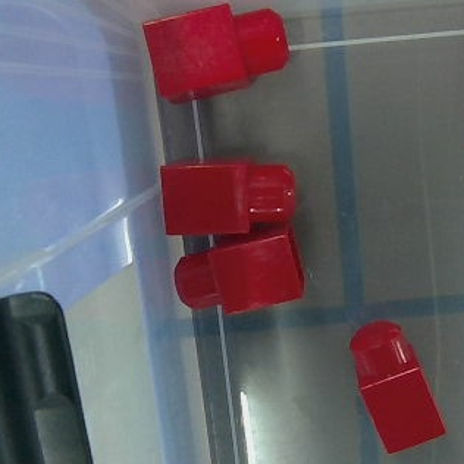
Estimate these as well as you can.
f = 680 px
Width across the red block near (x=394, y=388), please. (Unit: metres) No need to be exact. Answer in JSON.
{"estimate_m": 0.03}
